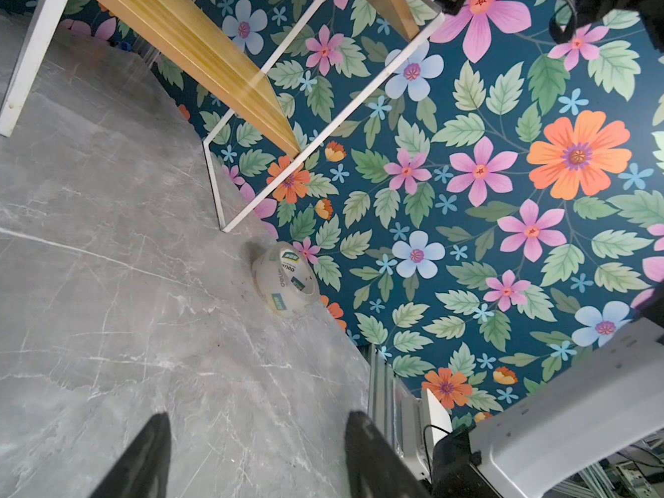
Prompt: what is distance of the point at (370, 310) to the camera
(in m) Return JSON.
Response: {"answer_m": 0.715}

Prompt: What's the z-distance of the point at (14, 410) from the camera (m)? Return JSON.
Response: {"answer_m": 0.174}

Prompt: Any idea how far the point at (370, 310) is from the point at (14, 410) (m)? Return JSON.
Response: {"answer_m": 0.604}

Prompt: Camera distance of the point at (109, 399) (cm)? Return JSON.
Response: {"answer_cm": 22.8}

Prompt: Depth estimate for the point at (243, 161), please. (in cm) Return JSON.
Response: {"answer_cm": 66.2}

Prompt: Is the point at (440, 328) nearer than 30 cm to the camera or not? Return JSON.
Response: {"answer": false}

